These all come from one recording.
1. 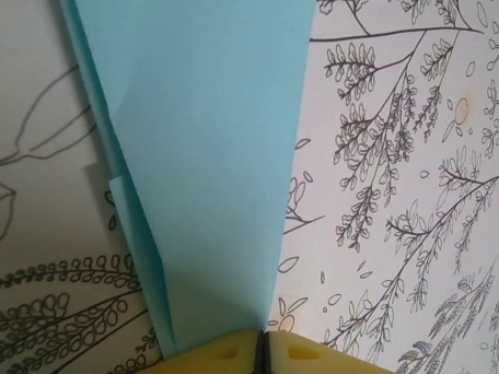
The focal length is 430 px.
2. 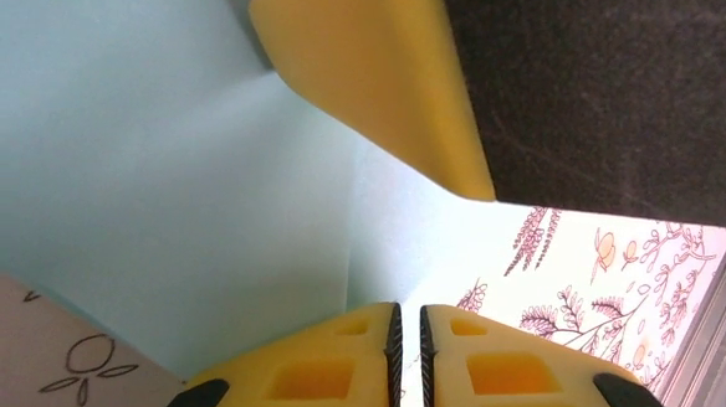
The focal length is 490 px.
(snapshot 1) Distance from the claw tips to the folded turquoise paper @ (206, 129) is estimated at 5.1 centimetres.
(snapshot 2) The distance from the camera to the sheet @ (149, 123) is 6.8 centimetres.
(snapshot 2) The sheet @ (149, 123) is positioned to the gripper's left.
